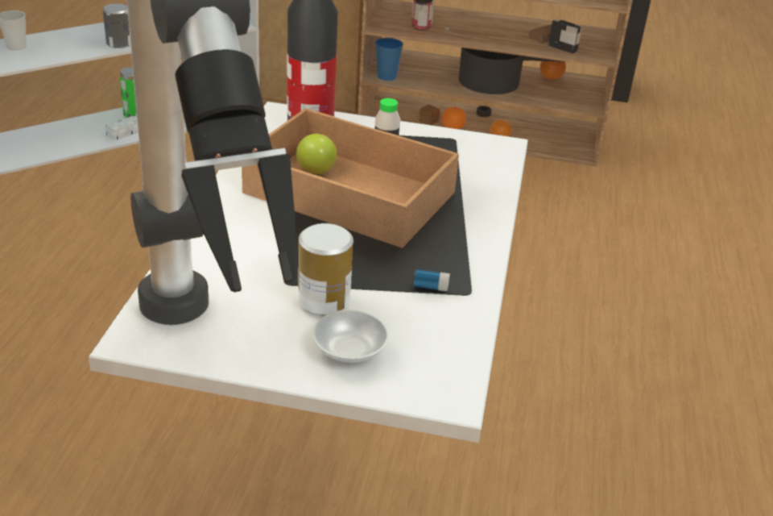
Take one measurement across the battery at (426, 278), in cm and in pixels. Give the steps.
Actual span ≈ 5.0 cm
Edges: (414, 277), (448, 282)
Apparent span = √((448 − 414)² + (282 − 277)²) = 34 px
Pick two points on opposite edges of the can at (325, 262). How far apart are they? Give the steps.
Actual span ≈ 12.6 cm
Edges: (324, 314), (326, 224)
Apparent span = √((326 − 324)² + (314 − 224)²) = 90 px
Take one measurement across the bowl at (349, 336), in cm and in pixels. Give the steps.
Actual span ≈ 10.0 cm
Edges: (313, 336), (388, 336)
Apparent span = 388 − 313 = 75 px
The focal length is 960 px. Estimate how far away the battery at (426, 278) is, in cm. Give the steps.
Depth = focal length × actual span ÷ apparent span = 960 × 5.0 ÷ 34 = 141.2 cm
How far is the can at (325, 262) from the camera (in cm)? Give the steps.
Depth = focal length × actual span ÷ apparent span = 960 × 12.6 ÷ 90 = 134.4 cm
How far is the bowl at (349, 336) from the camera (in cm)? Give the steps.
Depth = focal length × actual span ÷ apparent span = 960 × 10.0 ÷ 75 = 128.0 cm
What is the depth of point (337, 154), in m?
1.72
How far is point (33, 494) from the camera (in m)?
1.82
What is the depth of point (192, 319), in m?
1.32
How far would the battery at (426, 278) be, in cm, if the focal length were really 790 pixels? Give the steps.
Depth = focal length × actual span ÷ apparent span = 790 × 5.0 ÷ 34 = 116.2 cm
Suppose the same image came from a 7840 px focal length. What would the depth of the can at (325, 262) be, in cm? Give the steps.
Depth = focal length × actual span ÷ apparent span = 7840 × 12.6 ÷ 90 = 1097.6 cm
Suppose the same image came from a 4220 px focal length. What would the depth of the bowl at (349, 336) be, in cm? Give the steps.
Depth = focal length × actual span ÷ apparent span = 4220 × 10.0 ÷ 75 = 562.7 cm
